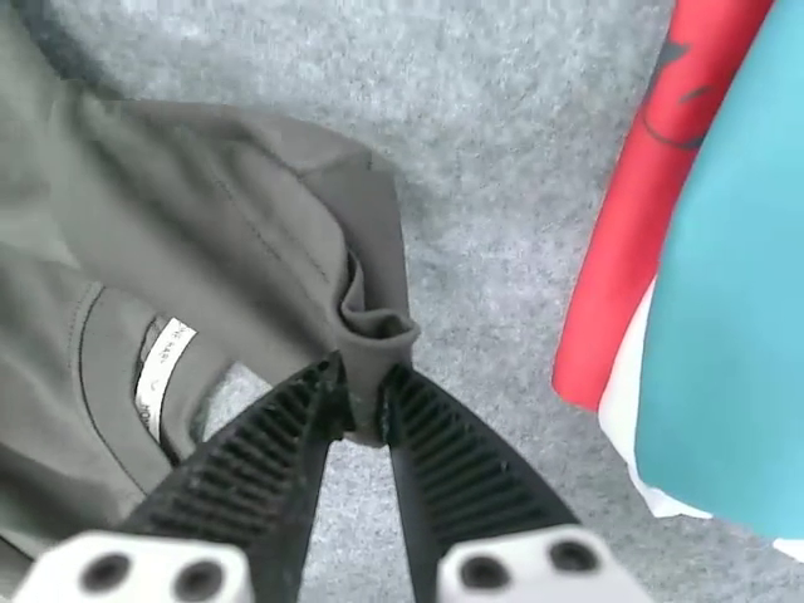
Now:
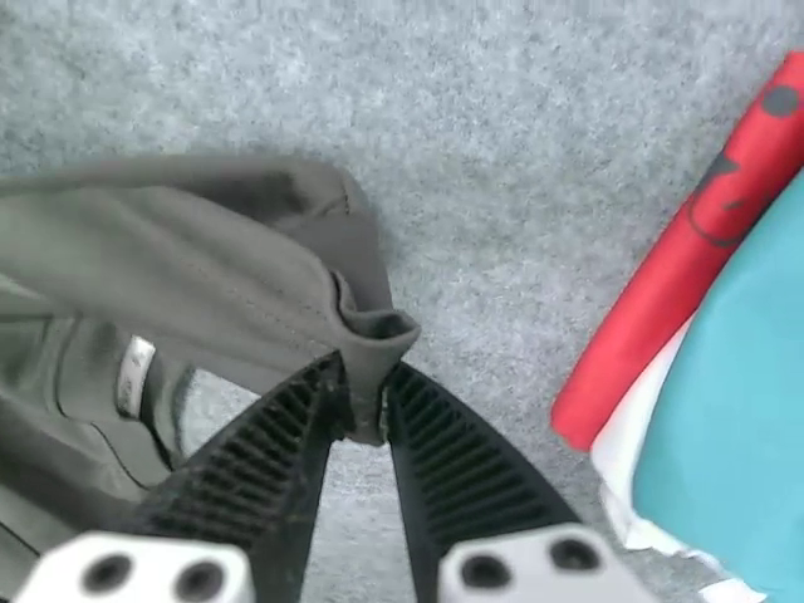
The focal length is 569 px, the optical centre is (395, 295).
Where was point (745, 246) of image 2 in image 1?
[707, 143]
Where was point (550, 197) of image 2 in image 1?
[482, 143]
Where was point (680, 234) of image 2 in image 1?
[640, 145]
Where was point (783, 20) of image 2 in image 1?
out of view
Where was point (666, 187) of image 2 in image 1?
[613, 96]
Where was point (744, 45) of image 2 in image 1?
out of view
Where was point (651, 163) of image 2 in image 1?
[587, 73]
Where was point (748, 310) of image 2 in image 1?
[724, 220]
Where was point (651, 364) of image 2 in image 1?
[642, 304]
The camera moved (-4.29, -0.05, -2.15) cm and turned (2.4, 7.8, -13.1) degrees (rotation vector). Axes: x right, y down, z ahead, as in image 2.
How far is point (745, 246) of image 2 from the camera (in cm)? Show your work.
Same point in image 1: (707, 143)
Lens distortion: small
With the camera's turn undone = (707, 143) rotated by (-2.4, -7.8, 13.1) degrees = (633, 238)
Parallax in x = 633 − 745 = -112 px
Pixels from centre = 633 − 395 = 238 px
Depth = (focal length × move right − pixels from centre × move ahead) ÷ parallax = (569 × (-4.29) − 238 × (-2.15)) ÷ (-112) = (-2441.01 − (-511.7)) ÷ (-112) = -1929.31 ÷ (-112) = 17.2 cm
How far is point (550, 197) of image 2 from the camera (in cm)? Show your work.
Same point in image 1: (482, 143)
Lens distortion: small
With the camera's turn undone = (482, 143) rotated by (-2.4, -7.8, 13.1) degrees = (433, 184)
Parallax in x = 433 − 550 = -117 px
Pixels from centre = 433 − 395 = 38 px
Depth = (focal length × move right − pixels from centre × move ahead) ÷ parallax = (569 × (-4.29) − 38 × (-2.15)) ÷ (-117) = (-2441.01 − (-81.7)) ÷ (-117) = -2359.31 ÷ (-117) = 20.2 cm
